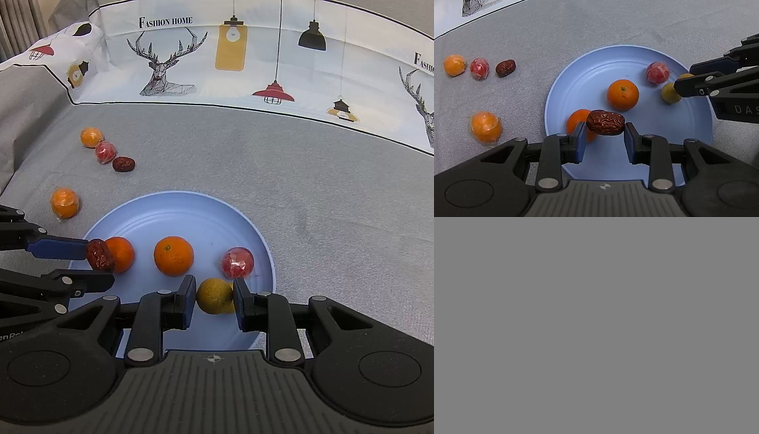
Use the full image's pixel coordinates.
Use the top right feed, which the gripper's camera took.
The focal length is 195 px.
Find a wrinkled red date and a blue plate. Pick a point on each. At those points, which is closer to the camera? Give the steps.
Wrinkled red date: at (605, 122), depth ≈ 15.1 cm
Blue plate: at (570, 88), depth ≈ 24.3 cm
Depths: 15.1 < 24.3
Closer to the camera: wrinkled red date
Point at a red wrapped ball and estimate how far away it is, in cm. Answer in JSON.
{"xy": [479, 68], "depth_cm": 24.2}
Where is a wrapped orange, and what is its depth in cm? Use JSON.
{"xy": [485, 127], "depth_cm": 18.3}
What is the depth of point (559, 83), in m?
0.23
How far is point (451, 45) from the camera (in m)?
0.29
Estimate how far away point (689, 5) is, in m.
0.39
